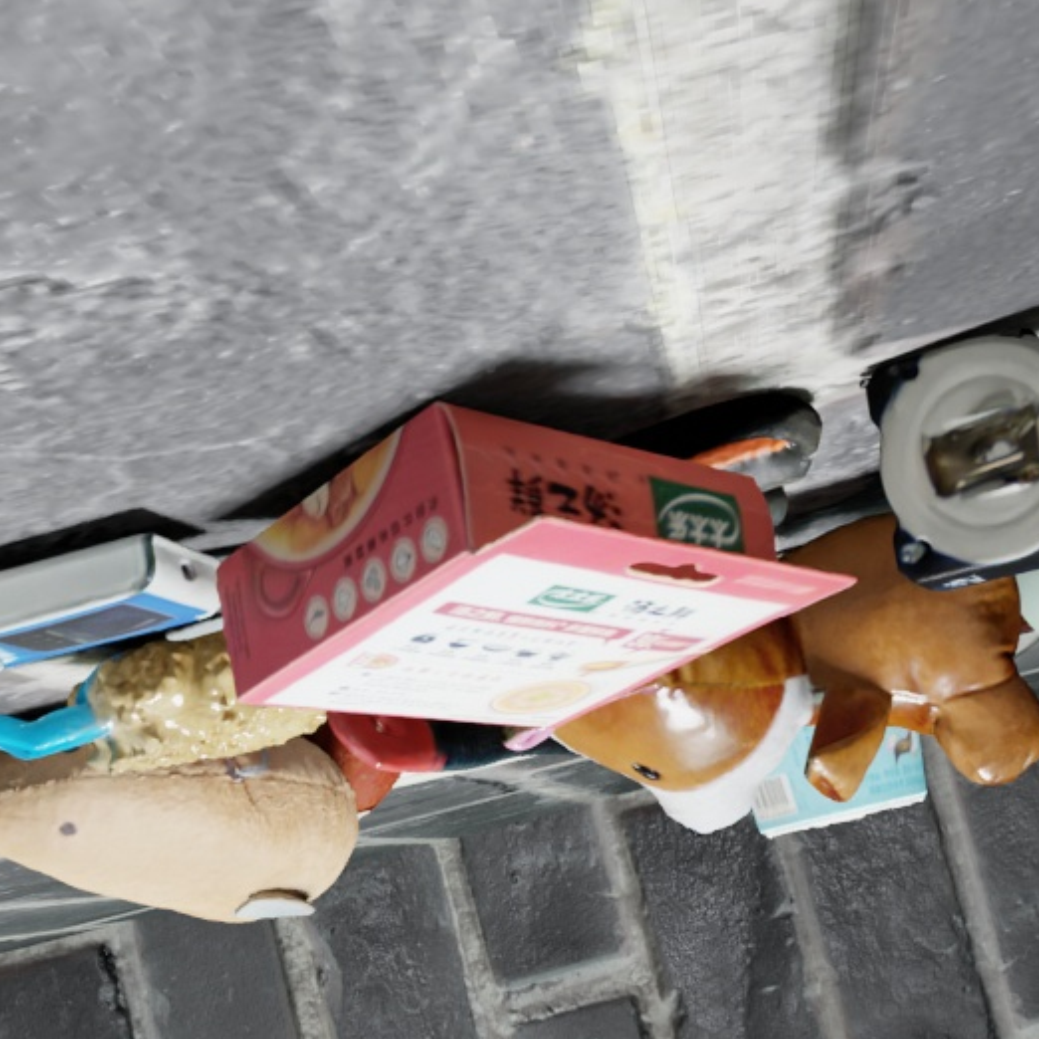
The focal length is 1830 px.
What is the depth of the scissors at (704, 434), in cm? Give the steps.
Edge pixels: (193, 549), (825, 429)
Real size across the line of sight ~ 20.0 cm
Size in the image = sqrt((825 - 193)**2 + (549 - 429)**2) = 643 px
Distance = focal length * real size / size in the image = 1830 * 20.0 / 643 = 56.9 cm
